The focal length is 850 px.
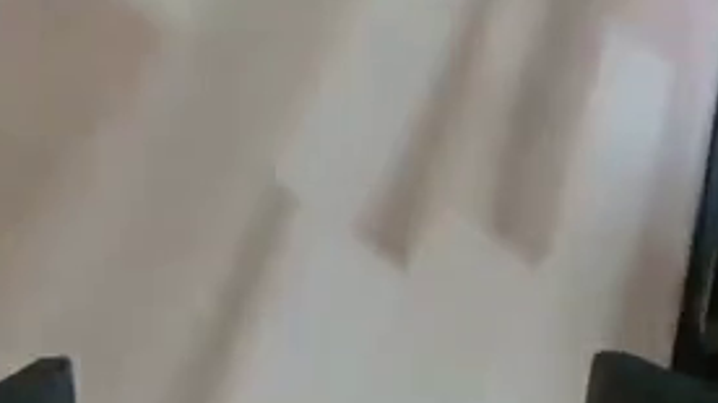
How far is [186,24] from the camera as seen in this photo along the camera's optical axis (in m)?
0.235

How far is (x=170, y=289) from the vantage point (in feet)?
0.671

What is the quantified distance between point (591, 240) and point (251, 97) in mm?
123

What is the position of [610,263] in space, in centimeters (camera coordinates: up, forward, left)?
(-2.1, 28.6, -8.1)

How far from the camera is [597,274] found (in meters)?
0.281

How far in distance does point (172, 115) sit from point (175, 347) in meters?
0.063

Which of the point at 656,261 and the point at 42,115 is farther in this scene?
the point at 656,261

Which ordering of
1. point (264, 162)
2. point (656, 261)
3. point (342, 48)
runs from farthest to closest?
point (656, 261) > point (342, 48) > point (264, 162)

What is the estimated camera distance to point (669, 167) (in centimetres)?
31.9

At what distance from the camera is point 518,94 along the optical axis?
0.293 meters

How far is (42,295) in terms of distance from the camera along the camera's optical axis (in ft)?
0.615

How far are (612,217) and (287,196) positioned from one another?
121 millimetres

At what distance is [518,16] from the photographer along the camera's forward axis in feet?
1.007

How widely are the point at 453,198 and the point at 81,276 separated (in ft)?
0.384

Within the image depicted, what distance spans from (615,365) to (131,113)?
0.490 feet

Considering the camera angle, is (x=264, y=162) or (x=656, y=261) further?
(x=656, y=261)

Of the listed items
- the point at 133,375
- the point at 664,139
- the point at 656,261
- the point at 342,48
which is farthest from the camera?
the point at 664,139

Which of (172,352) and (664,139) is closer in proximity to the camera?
(172,352)

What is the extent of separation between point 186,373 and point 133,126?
65mm

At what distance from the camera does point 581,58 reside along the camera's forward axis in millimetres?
316

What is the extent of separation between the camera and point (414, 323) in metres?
0.238

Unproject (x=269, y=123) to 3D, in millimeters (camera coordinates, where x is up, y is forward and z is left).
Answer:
(22, 237, 26)

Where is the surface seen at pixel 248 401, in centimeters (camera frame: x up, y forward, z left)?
(-5.0, 20.4, 2.8)
